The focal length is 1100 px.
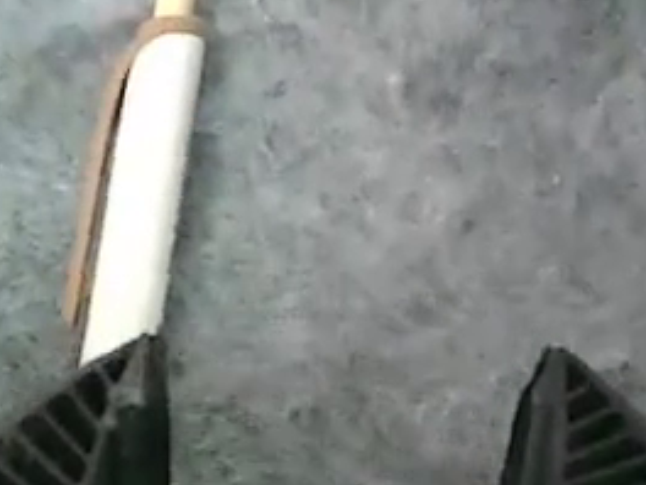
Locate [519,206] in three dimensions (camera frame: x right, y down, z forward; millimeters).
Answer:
(28, -5, 160)

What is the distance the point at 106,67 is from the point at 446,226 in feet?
0.19

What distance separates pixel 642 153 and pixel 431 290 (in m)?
0.04

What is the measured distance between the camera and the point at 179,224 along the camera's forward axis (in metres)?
0.17

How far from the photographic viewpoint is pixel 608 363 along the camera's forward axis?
0.16m

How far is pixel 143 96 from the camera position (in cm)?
16.2

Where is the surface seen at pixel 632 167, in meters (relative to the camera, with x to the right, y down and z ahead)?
(0.044, -0.011, 0.159)

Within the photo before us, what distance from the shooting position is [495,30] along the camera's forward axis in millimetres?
164

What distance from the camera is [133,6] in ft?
0.55

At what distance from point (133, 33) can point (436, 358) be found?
67 millimetres

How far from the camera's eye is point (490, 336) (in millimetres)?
158

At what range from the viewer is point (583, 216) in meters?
0.16

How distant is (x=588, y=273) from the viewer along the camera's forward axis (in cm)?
15.8

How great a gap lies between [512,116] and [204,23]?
0.05 meters

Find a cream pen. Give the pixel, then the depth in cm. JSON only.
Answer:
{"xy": [148, 160], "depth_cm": 16.0}
